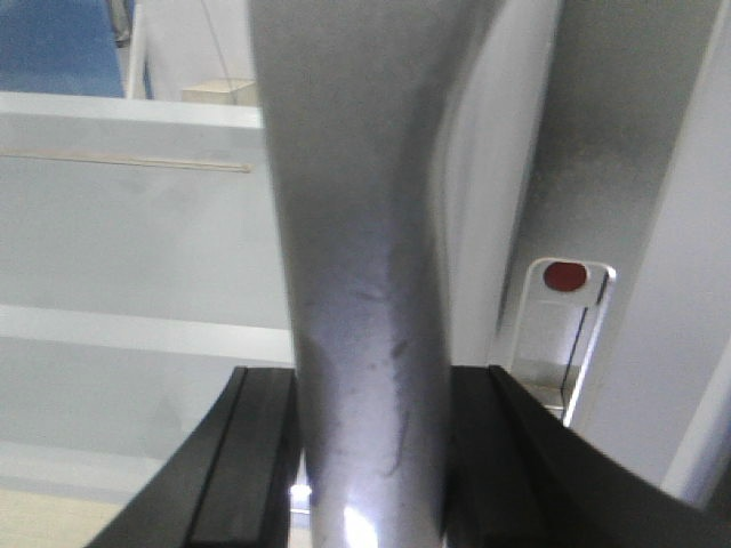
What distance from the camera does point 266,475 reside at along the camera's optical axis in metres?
0.08

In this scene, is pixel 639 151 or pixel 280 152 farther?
pixel 639 151

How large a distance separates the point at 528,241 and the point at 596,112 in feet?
0.14

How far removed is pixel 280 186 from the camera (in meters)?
0.07

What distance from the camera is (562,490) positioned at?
70 mm

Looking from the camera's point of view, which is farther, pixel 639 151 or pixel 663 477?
pixel 663 477

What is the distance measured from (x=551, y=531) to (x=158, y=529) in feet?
0.15

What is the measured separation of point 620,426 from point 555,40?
5.27 inches

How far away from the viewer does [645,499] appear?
0.07 m

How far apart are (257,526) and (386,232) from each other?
39mm

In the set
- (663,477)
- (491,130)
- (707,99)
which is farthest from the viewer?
(663,477)

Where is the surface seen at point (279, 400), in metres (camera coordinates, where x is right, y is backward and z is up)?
(-0.014, -0.094, -0.024)

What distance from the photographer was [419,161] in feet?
0.20

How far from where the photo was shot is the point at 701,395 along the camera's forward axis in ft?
0.63

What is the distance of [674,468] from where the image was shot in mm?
203

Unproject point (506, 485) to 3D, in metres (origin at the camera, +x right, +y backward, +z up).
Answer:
(0.019, -0.076, -0.031)

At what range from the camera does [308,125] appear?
60 millimetres

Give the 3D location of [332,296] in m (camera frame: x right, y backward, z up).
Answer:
(-0.004, -0.071, -0.005)

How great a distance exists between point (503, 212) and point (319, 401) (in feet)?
0.29

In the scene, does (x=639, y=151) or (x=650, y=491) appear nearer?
(x=650, y=491)

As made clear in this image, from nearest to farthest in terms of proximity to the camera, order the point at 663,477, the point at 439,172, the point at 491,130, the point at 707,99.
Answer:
the point at 439,172 → the point at 491,130 → the point at 707,99 → the point at 663,477

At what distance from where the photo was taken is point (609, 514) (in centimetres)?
6.5

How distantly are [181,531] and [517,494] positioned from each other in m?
0.04
